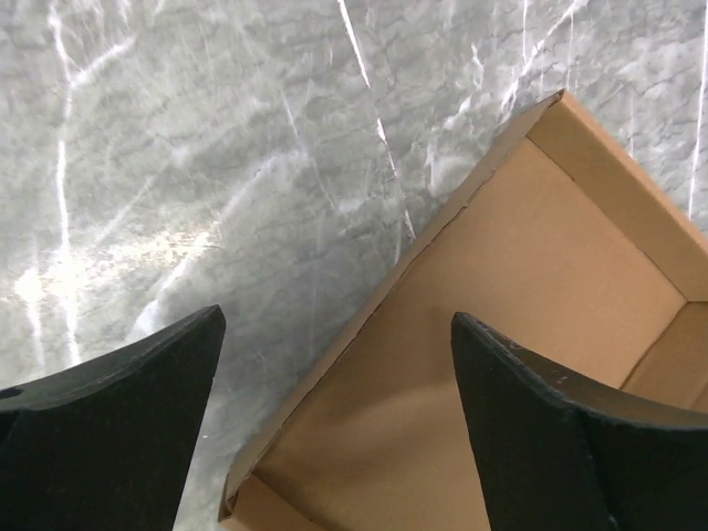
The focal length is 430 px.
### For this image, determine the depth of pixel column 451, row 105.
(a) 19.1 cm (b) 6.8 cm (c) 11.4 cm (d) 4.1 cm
(a)

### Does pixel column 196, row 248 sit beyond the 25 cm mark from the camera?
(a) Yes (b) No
(b)

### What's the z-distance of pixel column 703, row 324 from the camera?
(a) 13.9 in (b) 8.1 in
(b)

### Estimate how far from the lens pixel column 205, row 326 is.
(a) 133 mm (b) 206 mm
(a)

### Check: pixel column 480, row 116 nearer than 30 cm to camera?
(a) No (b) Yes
(b)

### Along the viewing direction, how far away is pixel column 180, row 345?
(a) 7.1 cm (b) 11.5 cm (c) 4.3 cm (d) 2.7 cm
(b)

